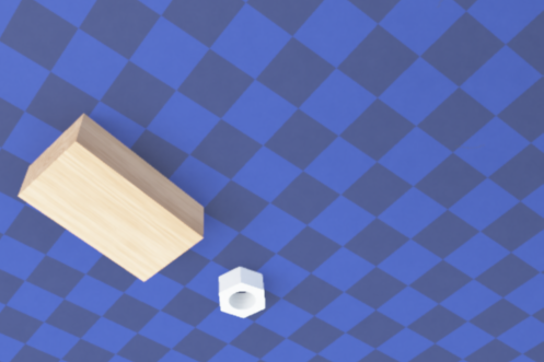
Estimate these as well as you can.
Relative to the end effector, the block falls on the left.
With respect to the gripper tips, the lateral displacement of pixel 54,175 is 6.1 centimetres to the left.
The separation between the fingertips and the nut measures 19.9 centimetres.
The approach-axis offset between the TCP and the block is 12.2 centimetres.
